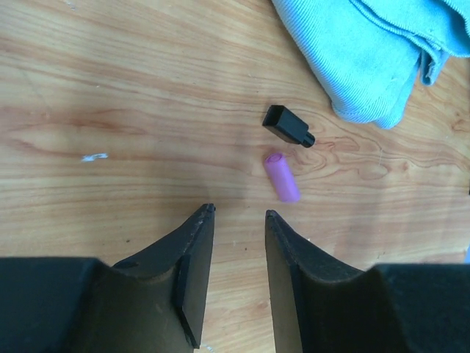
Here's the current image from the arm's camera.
For a 3 cm opening, is the black cap at pixel (281, 121) narrow enough? Write 1 for yes and 0 for no. -> 1
need distance the pink cap at pixel (276, 165) to the blue cloth at pixel (366, 48)
Answer in cm. Reply in plain English. -> 8 cm or so.
